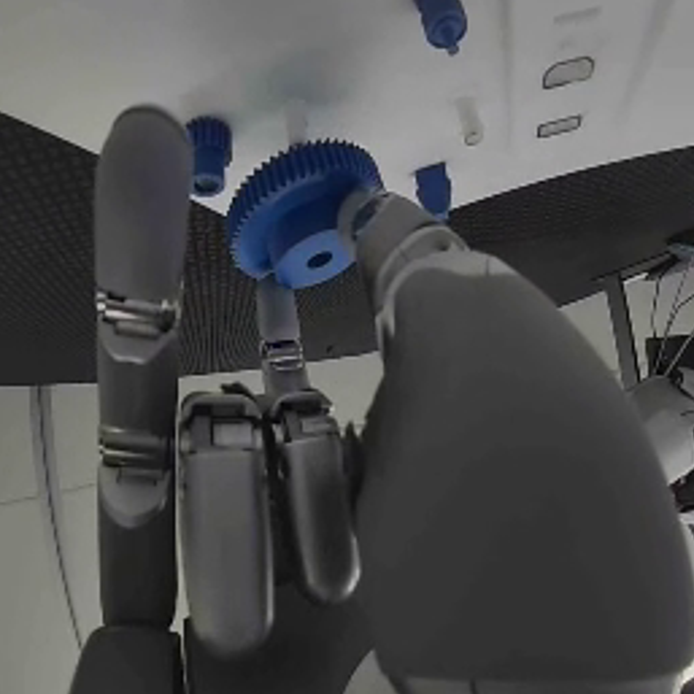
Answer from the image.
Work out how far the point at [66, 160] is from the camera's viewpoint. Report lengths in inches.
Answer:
around 5.5 in
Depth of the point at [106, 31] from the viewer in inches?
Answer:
around 3.4 in
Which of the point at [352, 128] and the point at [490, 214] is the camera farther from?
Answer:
the point at [490, 214]
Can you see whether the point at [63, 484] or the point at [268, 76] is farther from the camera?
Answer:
the point at [63, 484]
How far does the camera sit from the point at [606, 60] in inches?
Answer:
around 4.6 in
